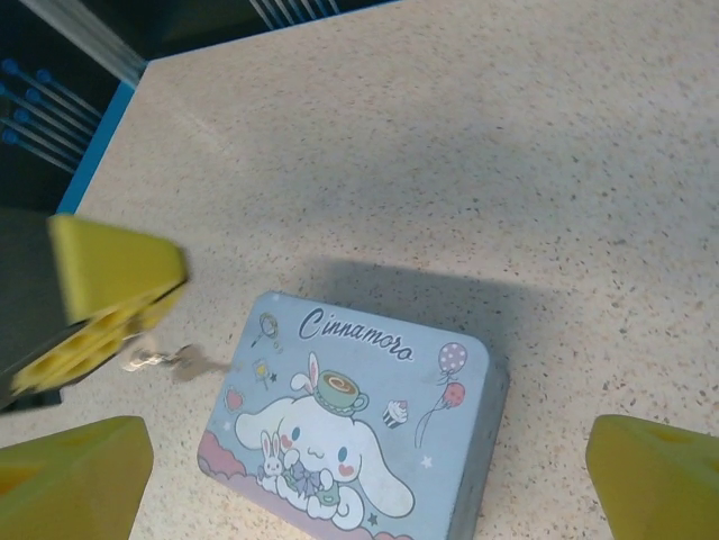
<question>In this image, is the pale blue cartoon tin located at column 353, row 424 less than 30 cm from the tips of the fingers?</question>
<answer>Yes.</answer>
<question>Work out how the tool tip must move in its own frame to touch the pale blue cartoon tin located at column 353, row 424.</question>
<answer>Left: 0.6 cm, down: 11.6 cm, forward: 12.0 cm.</answer>
